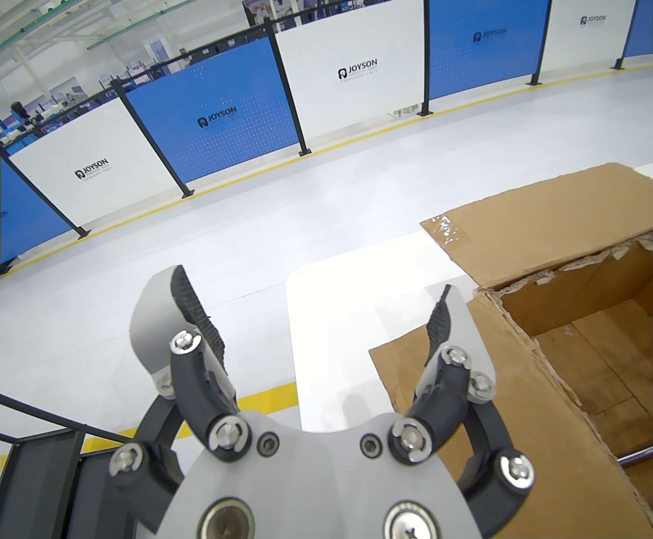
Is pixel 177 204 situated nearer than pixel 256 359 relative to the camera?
No

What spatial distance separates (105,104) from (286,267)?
2.315 m

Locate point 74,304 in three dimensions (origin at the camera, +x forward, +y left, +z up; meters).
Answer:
(1.849, 1.933, -0.240)

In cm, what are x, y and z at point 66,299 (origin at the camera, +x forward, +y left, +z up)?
(192.1, 209.3, -21.3)

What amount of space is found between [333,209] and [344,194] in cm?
19.5

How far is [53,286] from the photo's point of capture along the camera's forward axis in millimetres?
2125

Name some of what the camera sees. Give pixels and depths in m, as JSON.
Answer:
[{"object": "box", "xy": [541, 225], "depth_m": 0.247}]

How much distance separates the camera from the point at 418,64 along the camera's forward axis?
90.61 inches

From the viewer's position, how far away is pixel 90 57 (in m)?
3.093

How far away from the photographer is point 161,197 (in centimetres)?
268.7

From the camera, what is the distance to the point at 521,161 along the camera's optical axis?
1748mm

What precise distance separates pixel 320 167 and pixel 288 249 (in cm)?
114.1

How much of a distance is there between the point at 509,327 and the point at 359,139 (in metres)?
2.864

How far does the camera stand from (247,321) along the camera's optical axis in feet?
4.478

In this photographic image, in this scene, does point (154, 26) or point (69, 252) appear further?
point (154, 26)

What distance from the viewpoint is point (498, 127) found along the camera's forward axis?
213.4 centimetres

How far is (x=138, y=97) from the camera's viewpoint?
2063mm
